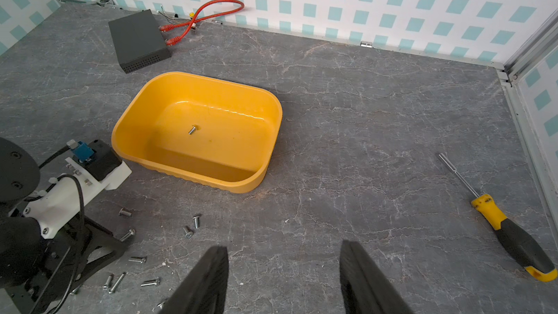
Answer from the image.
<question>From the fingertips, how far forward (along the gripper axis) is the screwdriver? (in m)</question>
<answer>0.163</answer>
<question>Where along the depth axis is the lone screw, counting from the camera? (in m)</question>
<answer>0.426</answer>
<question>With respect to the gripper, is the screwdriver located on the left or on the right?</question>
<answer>right</answer>
